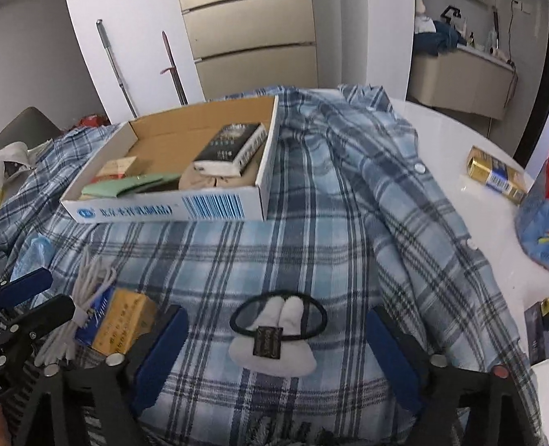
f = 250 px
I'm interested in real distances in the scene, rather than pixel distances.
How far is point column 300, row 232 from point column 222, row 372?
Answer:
12.0 cm
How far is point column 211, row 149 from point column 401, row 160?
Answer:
17.6 cm
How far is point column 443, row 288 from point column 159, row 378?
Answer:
15.3 cm
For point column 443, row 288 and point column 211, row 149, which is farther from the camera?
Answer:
Point column 211, row 149
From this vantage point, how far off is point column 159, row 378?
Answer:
7.1 cm
